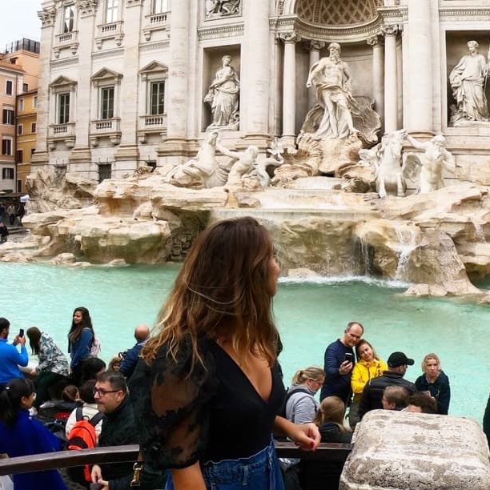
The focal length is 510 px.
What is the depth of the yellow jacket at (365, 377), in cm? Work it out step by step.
Edge pixels: (352, 391), (384, 362)
Actual size ≈ 35.5 cm
Apparent size = √((384 − 352)² + (391 − 362)²) = 43 px
Distance = focal length × actual size ÷ apparent size = 510 × 35.5 ÷ 43 = 421.0 cm
